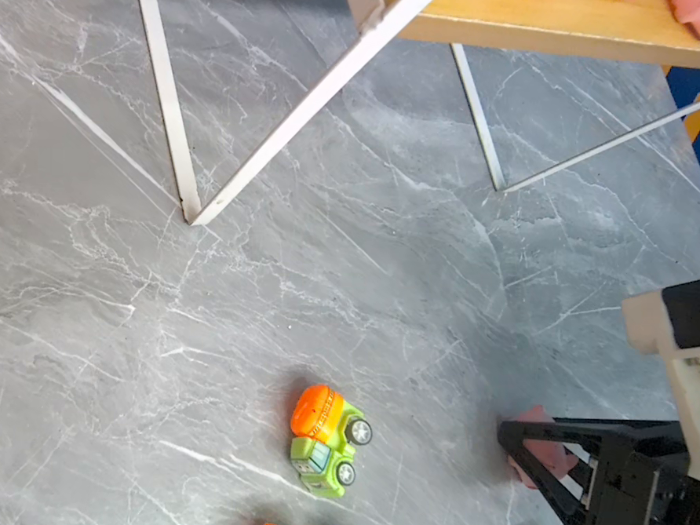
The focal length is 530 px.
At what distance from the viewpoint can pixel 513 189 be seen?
1.597 feet

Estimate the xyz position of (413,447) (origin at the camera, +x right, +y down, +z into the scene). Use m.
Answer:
(0.035, 0.110, 0.360)

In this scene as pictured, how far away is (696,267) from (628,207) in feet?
0.33

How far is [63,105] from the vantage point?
0.865 feet

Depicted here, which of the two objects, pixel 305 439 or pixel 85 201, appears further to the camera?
pixel 305 439

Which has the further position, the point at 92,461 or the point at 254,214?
the point at 254,214

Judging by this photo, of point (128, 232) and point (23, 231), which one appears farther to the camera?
point (128, 232)

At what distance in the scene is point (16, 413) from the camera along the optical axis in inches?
8.20

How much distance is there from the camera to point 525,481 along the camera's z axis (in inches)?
15.95

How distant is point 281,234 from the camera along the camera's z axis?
13.32 inches

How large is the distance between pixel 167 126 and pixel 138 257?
8.1 centimetres

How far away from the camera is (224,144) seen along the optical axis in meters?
0.33

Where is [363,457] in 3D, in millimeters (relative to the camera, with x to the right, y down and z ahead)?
(5, 110, 333)

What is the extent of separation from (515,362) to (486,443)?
0.07m

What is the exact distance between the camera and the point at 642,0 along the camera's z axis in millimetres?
295

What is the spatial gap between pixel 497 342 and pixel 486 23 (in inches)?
10.54

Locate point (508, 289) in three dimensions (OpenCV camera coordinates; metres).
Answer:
(0.110, 0.020, 0.464)

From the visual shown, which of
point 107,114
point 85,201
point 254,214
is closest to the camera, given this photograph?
point 85,201

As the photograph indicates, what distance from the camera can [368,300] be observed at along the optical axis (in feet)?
1.22

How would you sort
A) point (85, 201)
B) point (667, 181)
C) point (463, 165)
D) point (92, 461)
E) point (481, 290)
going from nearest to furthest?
1. point (92, 461)
2. point (85, 201)
3. point (481, 290)
4. point (463, 165)
5. point (667, 181)

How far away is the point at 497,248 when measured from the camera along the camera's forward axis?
1.547 ft

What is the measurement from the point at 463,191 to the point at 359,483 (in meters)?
0.23

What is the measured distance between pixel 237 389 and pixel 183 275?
6.7cm
